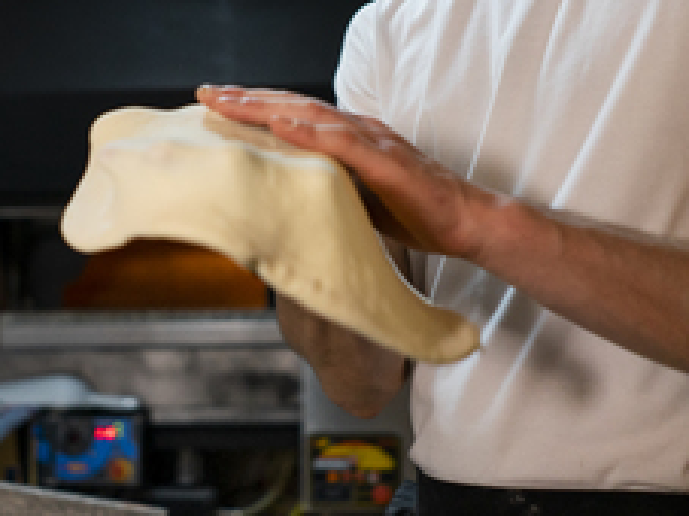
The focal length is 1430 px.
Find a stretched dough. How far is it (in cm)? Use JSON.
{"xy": [256, 220], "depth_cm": 87.1}
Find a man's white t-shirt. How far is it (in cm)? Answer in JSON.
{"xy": [629, 129], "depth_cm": 106.0}
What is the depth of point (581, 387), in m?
1.088
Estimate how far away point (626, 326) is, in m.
0.891
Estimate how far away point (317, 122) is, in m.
0.932
